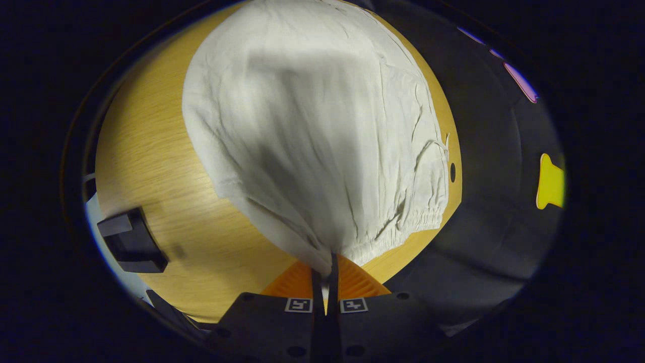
Comparing how far pixel (291,267) and pixel (329,182) are from the camera, the nearer is pixel (291,267).
Measured from the camera, pixel (244,129) is 4 inches away.
From where the picture was taken, pixel (273,189) is about 4 inches away.
From where the picture was taken, pixel (258,207) is about 4 inches away.
The distance between the camera and pixel (370,155) comes out to 6 inches.
The distance from the camera to pixel (214,279) is 3 inches.
Straight-line distance, pixel (273,189) to pixel (370,155): 4 inches.
